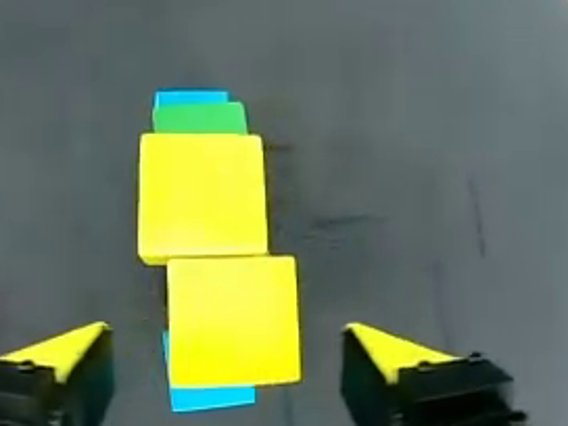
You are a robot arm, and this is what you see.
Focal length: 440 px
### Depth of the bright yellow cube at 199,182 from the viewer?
10.4 cm

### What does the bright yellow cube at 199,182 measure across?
2.9 cm

